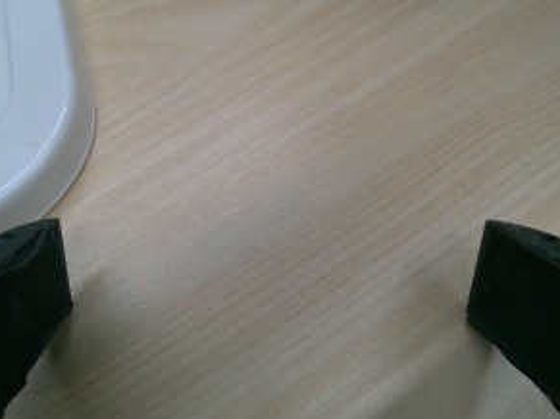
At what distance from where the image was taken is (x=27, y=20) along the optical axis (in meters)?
0.12

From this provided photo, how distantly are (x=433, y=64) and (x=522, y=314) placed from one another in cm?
8.9

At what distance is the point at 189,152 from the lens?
11.5 centimetres

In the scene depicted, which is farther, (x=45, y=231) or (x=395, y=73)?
(x=395, y=73)

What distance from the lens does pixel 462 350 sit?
0.326ft

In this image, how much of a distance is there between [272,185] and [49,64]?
71 mm

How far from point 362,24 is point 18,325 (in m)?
0.14

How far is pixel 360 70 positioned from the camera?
0.443 feet

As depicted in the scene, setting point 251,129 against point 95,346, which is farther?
point 251,129

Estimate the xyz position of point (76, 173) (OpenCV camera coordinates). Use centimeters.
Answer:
(-5.5, -1.0, 10.7)

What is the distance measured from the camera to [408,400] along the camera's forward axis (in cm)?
9.3

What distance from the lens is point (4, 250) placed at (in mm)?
64

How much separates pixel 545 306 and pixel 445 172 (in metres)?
0.05

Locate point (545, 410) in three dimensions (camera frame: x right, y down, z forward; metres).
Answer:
(0.057, 0.043, 0.096)

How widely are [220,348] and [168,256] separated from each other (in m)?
0.03

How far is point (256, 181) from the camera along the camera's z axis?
0.373 feet

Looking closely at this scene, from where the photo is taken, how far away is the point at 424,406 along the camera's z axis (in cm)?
9.3

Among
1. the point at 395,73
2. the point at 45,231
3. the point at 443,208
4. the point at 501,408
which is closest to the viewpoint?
the point at 45,231

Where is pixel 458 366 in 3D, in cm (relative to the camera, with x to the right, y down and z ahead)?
(4.0, 3.5, 9.8)

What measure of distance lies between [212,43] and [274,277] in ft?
0.27

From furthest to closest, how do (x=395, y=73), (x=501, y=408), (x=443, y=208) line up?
(x=395, y=73)
(x=443, y=208)
(x=501, y=408)

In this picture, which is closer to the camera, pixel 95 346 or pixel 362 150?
pixel 95 346

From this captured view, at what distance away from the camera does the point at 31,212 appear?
0.320 feet
